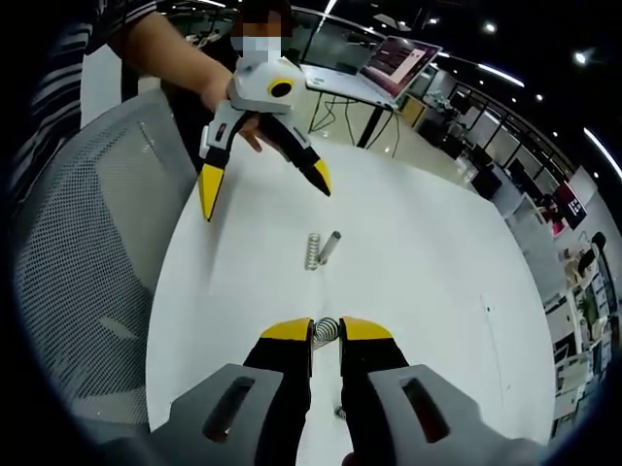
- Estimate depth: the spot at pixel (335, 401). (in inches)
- I'd say 6.5in.
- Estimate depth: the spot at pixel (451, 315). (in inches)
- I'd say 11.1in.
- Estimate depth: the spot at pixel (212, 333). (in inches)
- I'd say 6.9in.
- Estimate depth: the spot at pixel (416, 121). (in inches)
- I'd say 157.3in.
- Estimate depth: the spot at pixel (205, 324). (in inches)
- I'd say 7.0in.
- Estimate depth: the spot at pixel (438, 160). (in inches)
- I'd say 134.0in.
